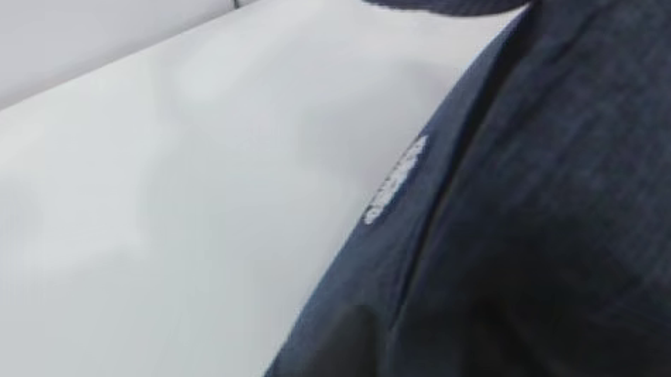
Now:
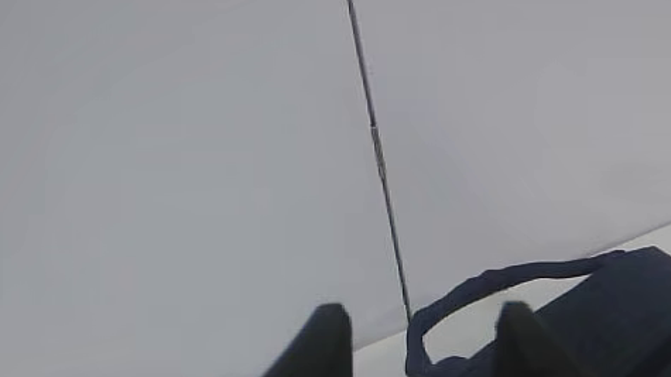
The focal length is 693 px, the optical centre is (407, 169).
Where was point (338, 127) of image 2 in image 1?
out of view
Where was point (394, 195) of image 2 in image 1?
out of view
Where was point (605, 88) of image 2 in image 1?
out of view
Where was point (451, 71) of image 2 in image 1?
out of view
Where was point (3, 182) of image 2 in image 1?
out of view
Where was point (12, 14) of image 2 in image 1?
out of view
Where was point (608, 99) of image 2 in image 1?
out of view
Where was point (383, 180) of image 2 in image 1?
out of view
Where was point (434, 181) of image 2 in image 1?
out of view
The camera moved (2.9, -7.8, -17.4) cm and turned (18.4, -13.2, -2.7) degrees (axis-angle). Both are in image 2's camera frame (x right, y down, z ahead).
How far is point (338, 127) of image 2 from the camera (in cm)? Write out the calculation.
Match in image 1: out of view, so can't triangulate
Depth by eye: about 42.2 cm
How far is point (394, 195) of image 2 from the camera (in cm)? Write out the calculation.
Match in image 1: out of view, so can't triangulate
Depth by eye: about 47.2 cm
